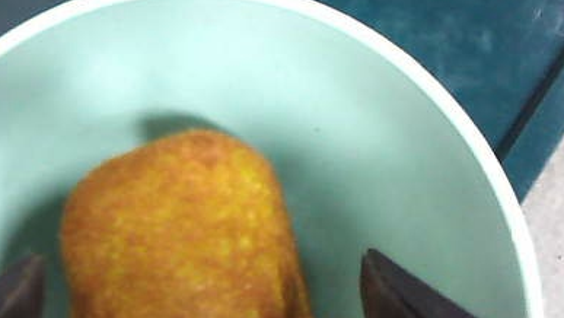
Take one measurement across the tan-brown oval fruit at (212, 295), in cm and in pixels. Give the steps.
True size ~ 5.1 cm
Edges: (71, 297), (308, 294)
Apparent size = sqrt((308 - 71)**2 + (297 - 294)**2) = 237 px
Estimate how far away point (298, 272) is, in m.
0.145
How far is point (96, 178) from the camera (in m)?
0.144
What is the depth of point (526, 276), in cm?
11.6
